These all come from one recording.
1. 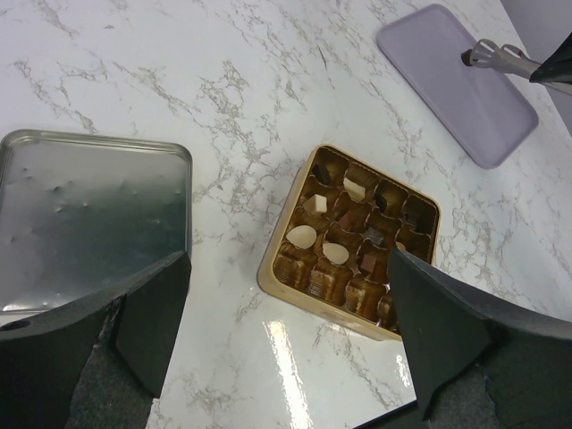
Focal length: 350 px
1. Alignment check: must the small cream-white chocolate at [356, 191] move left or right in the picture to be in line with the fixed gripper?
left
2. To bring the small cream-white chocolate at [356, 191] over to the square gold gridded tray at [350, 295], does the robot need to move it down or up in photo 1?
down
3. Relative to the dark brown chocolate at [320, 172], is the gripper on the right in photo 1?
no
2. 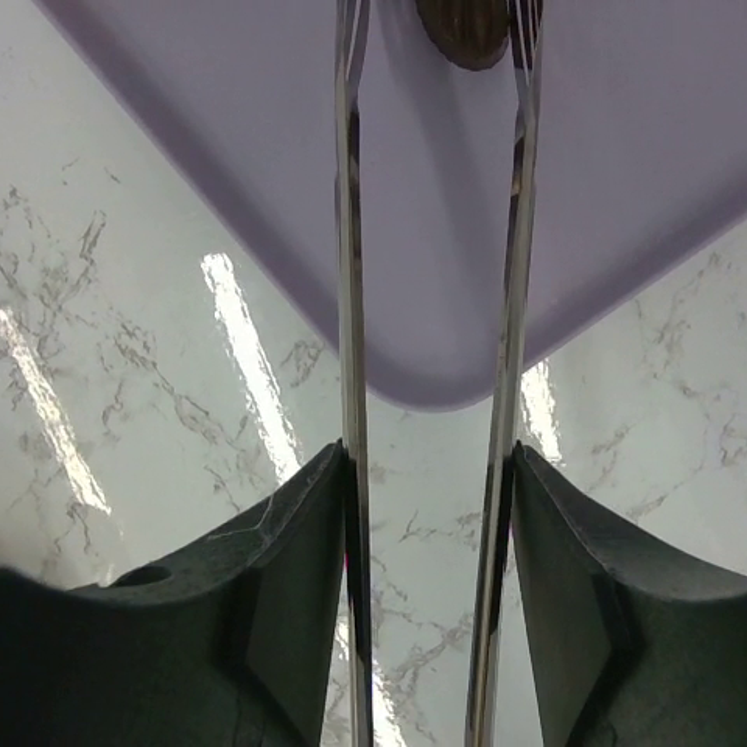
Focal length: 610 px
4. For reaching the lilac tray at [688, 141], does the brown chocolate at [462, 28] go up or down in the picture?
down
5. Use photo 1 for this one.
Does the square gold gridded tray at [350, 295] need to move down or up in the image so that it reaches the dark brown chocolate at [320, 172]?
up
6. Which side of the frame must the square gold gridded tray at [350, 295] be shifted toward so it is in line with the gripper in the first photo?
left
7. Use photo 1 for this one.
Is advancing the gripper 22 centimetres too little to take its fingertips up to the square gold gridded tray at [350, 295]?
no
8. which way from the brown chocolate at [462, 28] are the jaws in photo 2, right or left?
left
